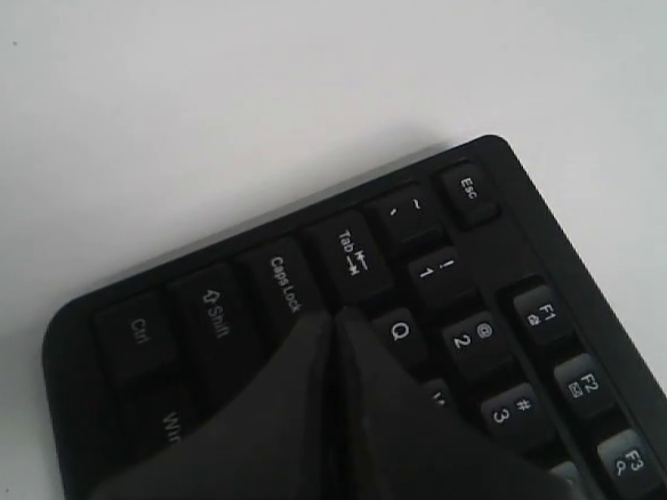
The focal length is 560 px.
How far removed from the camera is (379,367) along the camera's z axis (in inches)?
3.55

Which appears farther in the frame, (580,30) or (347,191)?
(580,30)

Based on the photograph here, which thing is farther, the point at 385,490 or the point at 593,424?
the point at 593,424

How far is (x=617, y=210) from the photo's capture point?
0.180 meters

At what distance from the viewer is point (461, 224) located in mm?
154

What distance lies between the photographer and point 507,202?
157 mm

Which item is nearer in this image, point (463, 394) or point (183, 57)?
point (463, 394)

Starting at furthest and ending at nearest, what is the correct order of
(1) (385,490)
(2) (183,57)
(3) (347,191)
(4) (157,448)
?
1. (2) (183,57)
2. (3) (347,191)
3. (4) (157,448)
4. (1) (385,490)

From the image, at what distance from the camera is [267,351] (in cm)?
14.0

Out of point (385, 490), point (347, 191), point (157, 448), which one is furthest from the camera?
point (347, 191)

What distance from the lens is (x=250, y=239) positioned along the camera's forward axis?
0.152m

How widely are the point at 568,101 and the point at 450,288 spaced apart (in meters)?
0.091

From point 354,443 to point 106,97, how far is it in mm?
153

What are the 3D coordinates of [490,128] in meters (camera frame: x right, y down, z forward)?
(0.052, -0.041, 0.187)

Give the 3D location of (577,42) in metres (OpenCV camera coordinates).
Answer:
(0.087, -0.074, 0.200)

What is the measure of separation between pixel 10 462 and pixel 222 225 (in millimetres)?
82

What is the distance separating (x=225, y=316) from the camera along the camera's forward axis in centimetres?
14.1

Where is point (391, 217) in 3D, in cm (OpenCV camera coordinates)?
(1.6, -0.9, 15.2)

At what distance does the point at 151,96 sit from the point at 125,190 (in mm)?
34

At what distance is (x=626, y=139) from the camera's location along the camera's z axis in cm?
18.8

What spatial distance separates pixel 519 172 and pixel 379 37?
7.3cm

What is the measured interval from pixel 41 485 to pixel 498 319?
0.404ft

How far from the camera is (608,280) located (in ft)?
0.568
